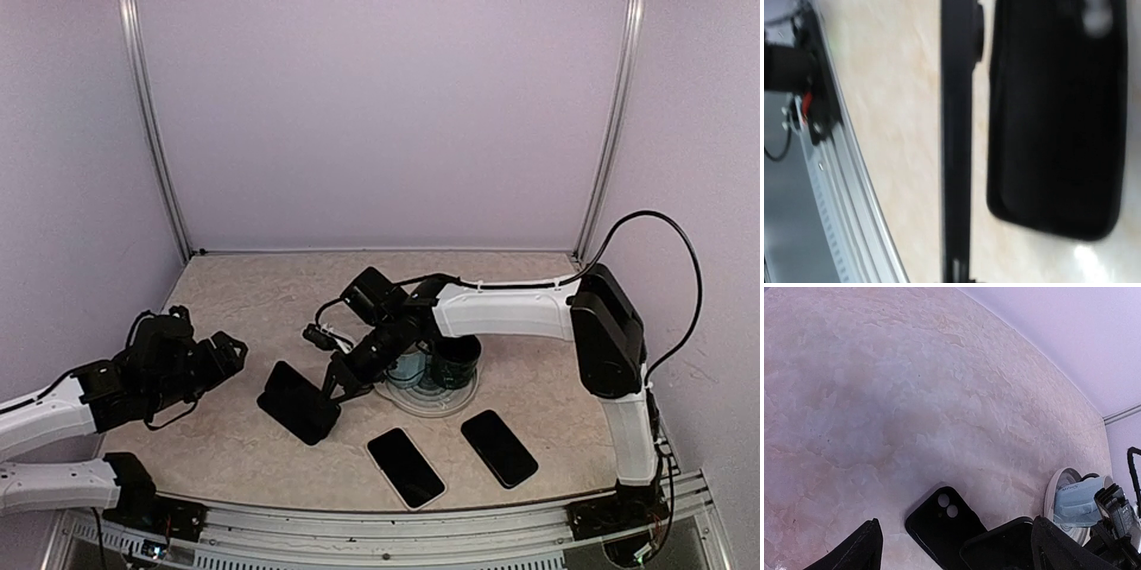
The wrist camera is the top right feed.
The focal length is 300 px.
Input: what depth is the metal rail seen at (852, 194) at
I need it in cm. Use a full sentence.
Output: In this image, the depth of the metal rail seen at (852, 194) is roughly 30.3cm.
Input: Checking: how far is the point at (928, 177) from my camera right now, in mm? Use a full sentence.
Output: Relative to the camera, the point at (928, 177) sits at a depth of 226mm.
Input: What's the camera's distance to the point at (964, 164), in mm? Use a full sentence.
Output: The depth of the point at (964, 164) is 69mm.
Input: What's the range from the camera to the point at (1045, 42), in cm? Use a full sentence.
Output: The point at (1045, 42) is at a depth of 16.1cm.
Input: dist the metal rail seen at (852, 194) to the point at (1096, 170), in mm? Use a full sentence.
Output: Measured point to point, the metal rail seen at (852, 194) and the point at (1096, 170) are 242mm apart.
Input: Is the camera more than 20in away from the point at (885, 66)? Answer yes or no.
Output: No
